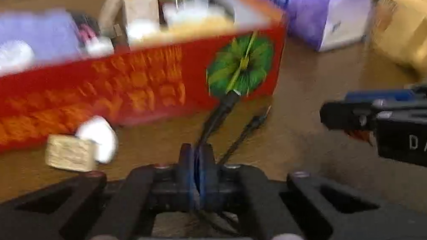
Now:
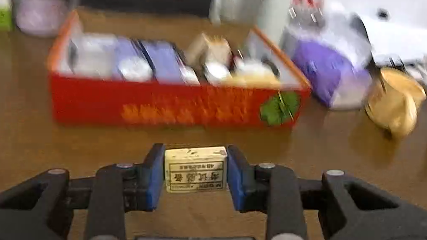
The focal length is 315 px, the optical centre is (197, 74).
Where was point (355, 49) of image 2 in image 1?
out of view
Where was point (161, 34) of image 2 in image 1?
[61, 2]
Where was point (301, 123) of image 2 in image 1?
[284, 79]
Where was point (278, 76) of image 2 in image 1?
[232, 16]
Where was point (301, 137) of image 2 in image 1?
[287, 106]
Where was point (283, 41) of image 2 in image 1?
out of view
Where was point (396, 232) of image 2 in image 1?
on the gripper
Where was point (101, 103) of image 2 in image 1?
out of view
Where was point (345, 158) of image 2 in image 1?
hidden
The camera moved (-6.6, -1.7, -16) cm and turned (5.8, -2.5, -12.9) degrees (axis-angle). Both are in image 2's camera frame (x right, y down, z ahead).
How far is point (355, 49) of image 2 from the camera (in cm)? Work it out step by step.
Match in image 1: out of view, so can't triangulate
Depth ≈ 49.6 cm
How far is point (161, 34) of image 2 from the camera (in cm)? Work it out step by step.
Match in image 1: (61, 2)
Lens distortion: too large to triangulate
Depth ≈ 53.9 cm
